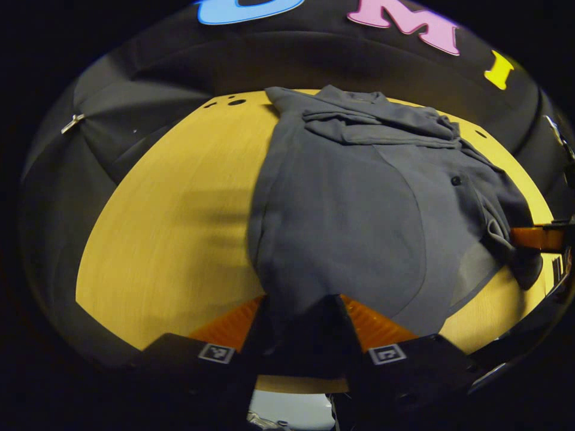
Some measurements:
Relative to the camera, is the surface at 357,209 farther off than the surface at 405,132? (yes/no)
Answer:
No
What's the as-the-crow-flies distance from the surface at 408,158 to the surface at 365,339? In meters, please.
Answer:
0.250 m
Please tell me the depth of the surface at 344,82 as seen from the camera. In meters, please.
Answer:
0.436 m
camera distance: the surface at 365,339 less than the surface at 408,158? (yes/no)
Answer:
Yes
closer one? the surface at 283,299 / the surface at 350,354
Answer:
The surface at 350,354
